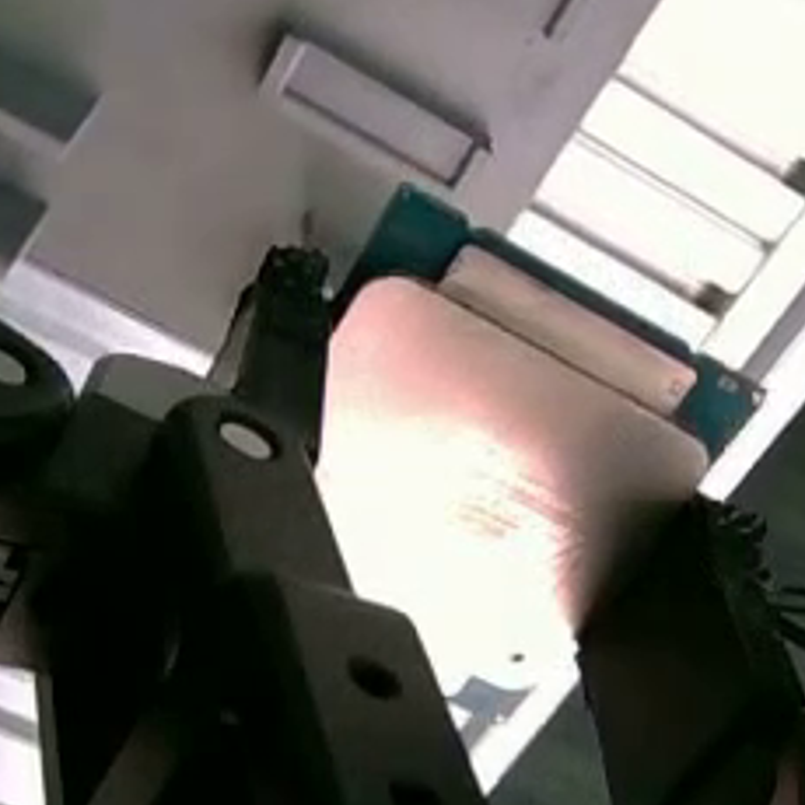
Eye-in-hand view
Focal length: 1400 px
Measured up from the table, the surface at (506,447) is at 232 mm.
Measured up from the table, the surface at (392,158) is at 17 mm.
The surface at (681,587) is 241 mm above the table.
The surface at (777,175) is 0 mm above the table.
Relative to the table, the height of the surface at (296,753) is 299 mm.
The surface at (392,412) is 232 mm above the table.
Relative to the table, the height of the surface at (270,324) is 236 mm.
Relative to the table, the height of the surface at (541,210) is 0 mm.
